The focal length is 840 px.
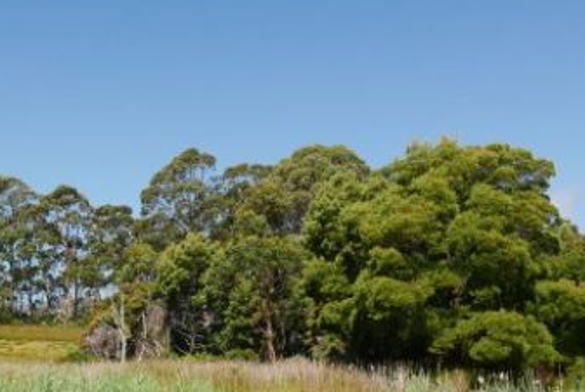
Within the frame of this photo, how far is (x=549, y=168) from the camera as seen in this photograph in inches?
1091

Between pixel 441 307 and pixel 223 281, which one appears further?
pixel 223 281

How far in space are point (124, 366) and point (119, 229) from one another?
50302mm

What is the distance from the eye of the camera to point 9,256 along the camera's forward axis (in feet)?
224

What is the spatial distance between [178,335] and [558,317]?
16.6m

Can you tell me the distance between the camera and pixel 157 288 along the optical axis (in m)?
35.8

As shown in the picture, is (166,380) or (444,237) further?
(444,237)

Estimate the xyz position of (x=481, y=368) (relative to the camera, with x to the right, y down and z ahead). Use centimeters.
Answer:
(505, 471, 2389)

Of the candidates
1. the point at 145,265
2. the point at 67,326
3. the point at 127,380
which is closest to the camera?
the point at 127,380

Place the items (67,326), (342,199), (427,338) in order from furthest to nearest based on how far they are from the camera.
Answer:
(67,326), (342,199), (427,338)

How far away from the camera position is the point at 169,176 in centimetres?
6150

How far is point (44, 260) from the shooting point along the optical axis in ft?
226

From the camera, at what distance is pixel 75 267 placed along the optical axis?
64.4 metres

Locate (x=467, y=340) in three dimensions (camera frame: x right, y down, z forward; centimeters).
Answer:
(444, 376, 2268)

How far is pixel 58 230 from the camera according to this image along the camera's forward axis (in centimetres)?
6958

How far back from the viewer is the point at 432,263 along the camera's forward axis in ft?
79.2

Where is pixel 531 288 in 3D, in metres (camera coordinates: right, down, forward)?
(6.38, 2.53, 24.09)

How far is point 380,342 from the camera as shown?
1004 inches

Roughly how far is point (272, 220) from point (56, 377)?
113 ft

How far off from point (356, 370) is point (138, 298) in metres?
20.0

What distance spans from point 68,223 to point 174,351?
37.4m

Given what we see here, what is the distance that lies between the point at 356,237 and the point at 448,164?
12.3 feet

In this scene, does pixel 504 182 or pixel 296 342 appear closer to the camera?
pixel 504 182
